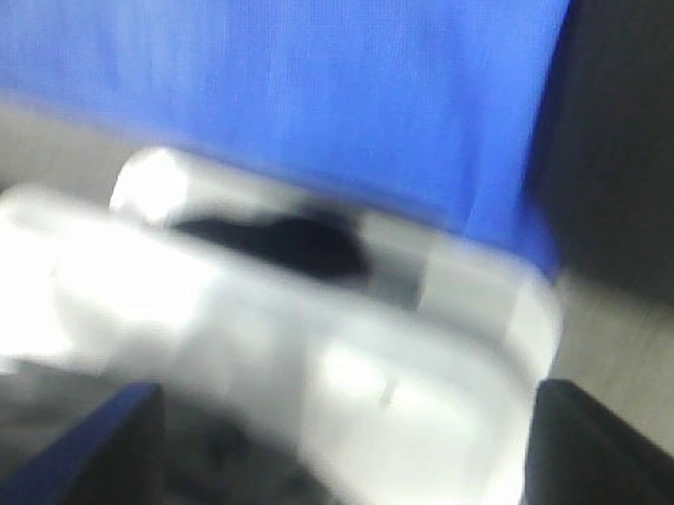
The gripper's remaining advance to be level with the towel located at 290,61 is 0.170 m.
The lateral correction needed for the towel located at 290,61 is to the left.
